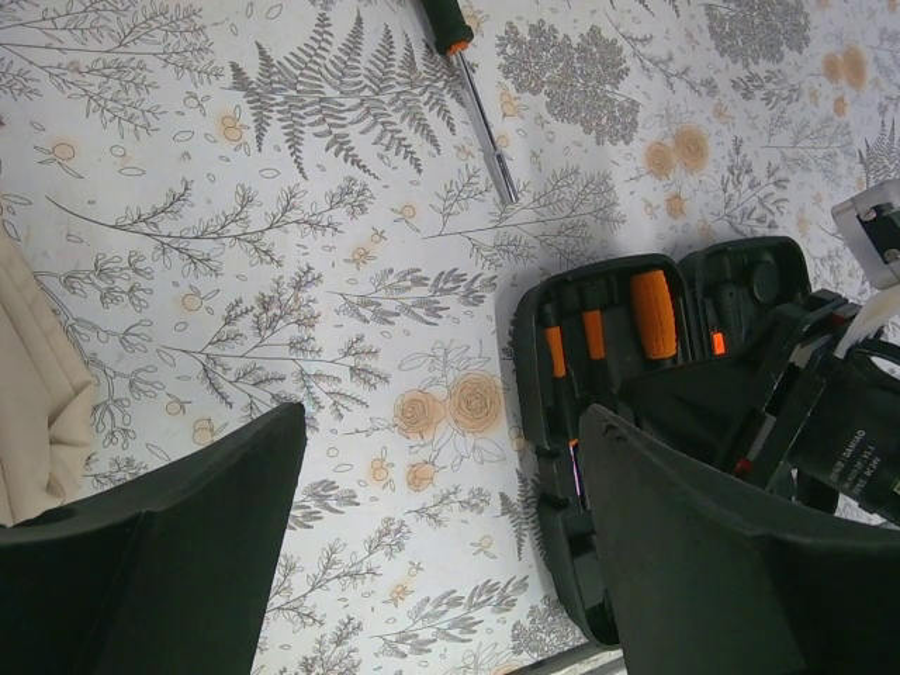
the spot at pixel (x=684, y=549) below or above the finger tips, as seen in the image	below
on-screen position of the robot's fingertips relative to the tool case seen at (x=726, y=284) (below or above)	below
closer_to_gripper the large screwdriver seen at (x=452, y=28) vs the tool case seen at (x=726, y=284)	the large screwdriver
